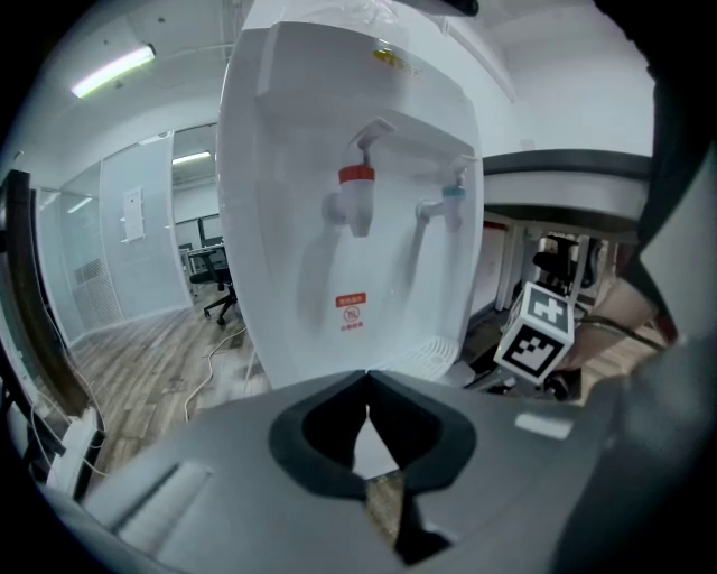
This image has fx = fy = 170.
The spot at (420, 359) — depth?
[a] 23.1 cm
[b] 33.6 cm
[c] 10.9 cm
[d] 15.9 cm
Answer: a
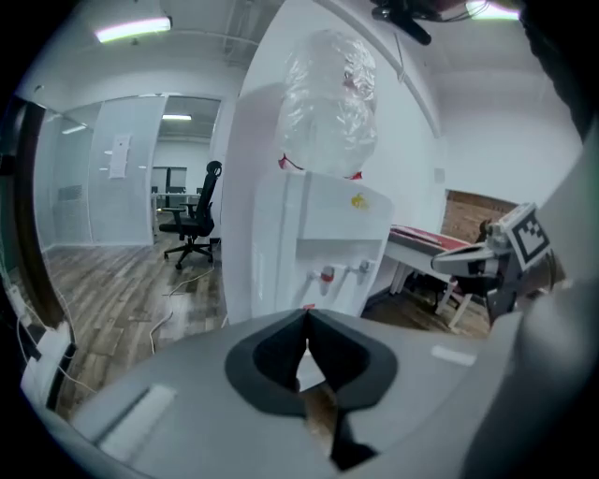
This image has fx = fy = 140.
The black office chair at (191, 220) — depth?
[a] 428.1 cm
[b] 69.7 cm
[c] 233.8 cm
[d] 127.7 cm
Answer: d
